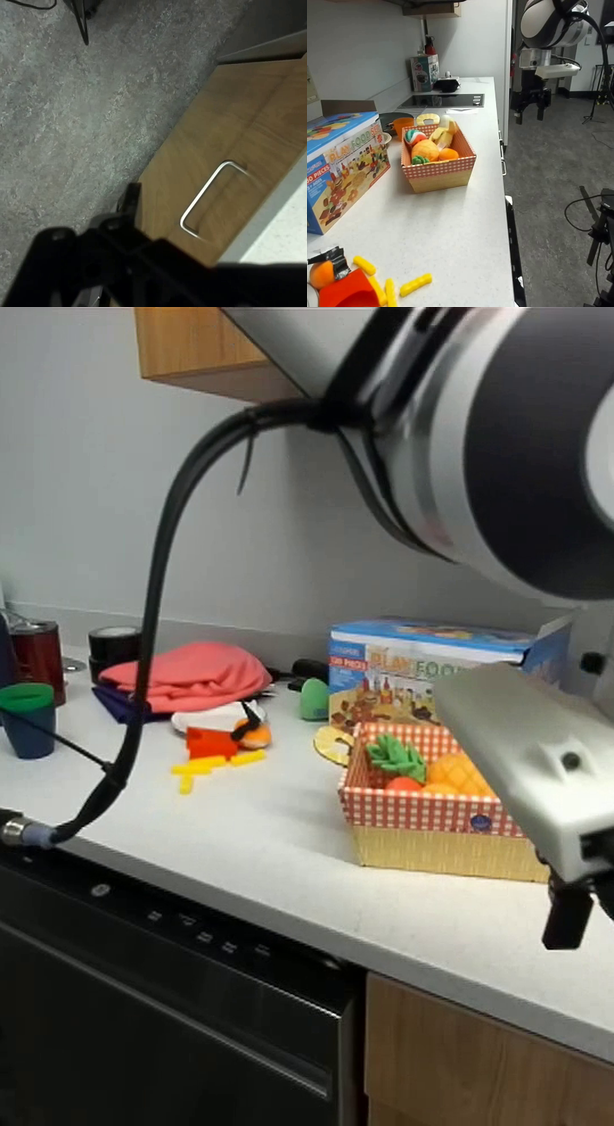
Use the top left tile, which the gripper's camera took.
The drawer at (288, 123) sits 34.9 centimeters from the camera.
The metal handle at (202, 191) sits 38.7 centimeters from the camera.
In this image, pixel (155, 138) is behind pixel (185, 173) by roughly 51.3 centimeters.
